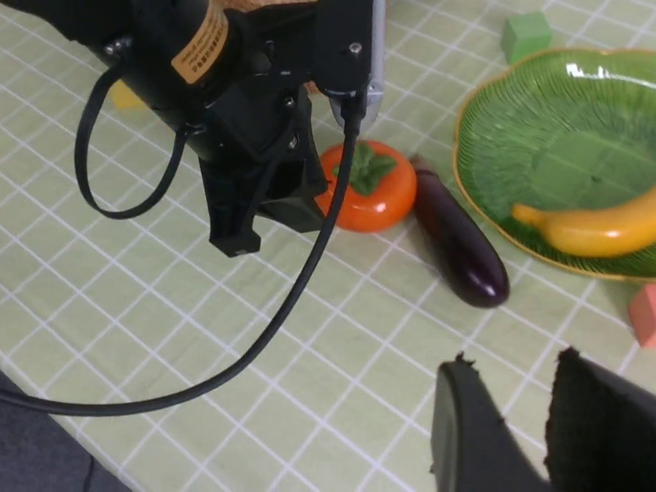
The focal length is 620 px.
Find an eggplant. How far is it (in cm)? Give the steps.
Pixel: (468, 264)
Endpoints: (417, 185), (497, 306)
Span in pixels = sqrt((497 - 417)**2 + (306 - 185)**2) = 145 px
Physical span ~ 12.0 cm
Distance from the camera = focal length * physical span / span in pixels = 620 * 12.0 / 145 = 51.3 cm
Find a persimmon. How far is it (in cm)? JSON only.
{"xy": [380, 193], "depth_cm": 49.2}
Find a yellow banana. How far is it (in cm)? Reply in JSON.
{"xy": [608, 233], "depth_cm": 47.2}
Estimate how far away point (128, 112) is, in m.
0.662
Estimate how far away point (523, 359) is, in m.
0.461
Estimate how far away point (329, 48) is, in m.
0.310
